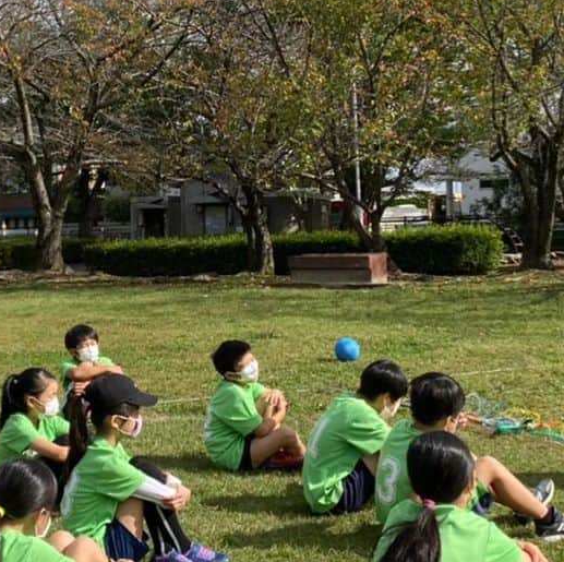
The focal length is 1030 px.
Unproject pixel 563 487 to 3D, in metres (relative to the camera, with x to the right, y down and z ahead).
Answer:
(1.45, 1.06, 5.59)

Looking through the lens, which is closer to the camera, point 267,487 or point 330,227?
point 267,487

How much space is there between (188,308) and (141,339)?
3.51 metres

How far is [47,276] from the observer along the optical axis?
23257mm

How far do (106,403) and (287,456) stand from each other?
2191 millimetres

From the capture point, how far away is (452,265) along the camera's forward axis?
2093 cm

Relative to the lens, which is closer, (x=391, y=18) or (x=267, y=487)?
(x=267, y=487)

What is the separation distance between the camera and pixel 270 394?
616 cm

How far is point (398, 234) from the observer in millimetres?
22187

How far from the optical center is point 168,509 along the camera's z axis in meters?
4.30

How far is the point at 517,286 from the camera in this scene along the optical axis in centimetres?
1720

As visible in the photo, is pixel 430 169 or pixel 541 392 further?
pixel 430 169

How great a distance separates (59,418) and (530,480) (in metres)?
2.60

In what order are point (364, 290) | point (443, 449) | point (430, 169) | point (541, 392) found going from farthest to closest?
point (430, 169) → point (364, 290) → point (541, 392) → point (443, 449)

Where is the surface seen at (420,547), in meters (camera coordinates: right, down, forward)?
(0.39, 0.76, 3.07)

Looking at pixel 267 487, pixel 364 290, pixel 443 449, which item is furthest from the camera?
pixel 364 290

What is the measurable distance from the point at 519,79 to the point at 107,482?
49.8ft

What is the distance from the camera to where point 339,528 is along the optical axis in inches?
198

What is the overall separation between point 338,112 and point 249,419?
1326 centimetres

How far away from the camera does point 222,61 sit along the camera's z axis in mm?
20130

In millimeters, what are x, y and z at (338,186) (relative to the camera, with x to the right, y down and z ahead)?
(1089, -1834, 19896)

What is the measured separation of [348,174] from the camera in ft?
66.9

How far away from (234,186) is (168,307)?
11595 mm
